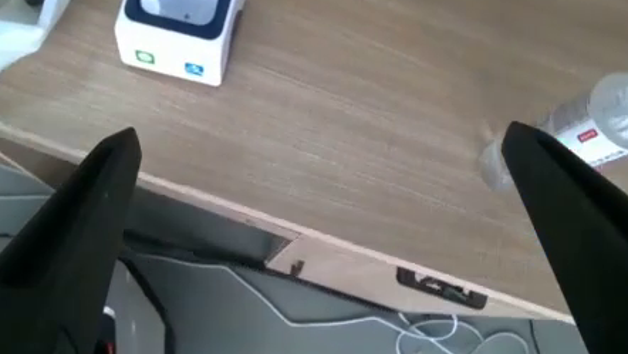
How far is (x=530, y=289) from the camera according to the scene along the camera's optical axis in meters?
0.456

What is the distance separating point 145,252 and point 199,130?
74.6cm

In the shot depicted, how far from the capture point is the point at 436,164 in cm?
47.1

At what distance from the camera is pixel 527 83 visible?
0.524 meters

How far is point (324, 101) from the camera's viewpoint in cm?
46.3

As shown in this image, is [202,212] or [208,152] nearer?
[208,152]

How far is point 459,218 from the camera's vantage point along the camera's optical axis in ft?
1.511

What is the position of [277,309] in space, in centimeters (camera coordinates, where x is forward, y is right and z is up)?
(114.1, -9.0, -32.3)

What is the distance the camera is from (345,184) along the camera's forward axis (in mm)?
445

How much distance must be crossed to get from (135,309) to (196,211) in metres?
0.315

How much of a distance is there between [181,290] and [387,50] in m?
0.827

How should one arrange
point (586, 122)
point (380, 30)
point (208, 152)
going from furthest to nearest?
1. point (380, 30)
2. point (208, 152)
3. point (586, 122)

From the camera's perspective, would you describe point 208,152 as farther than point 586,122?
Yes

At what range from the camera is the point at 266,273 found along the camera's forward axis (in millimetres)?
1148

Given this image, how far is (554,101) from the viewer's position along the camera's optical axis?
52.6 cm

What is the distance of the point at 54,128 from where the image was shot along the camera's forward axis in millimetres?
401

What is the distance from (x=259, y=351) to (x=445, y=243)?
79.1cm

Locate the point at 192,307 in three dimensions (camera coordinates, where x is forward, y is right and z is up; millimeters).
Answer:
(1095, -290, -311)

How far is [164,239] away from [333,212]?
2.504 feet

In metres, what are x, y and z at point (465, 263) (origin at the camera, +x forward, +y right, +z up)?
(0.450, 0.142, -0.082)

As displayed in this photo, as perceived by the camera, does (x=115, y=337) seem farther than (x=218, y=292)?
No

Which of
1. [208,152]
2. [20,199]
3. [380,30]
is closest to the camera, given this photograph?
[208,152]
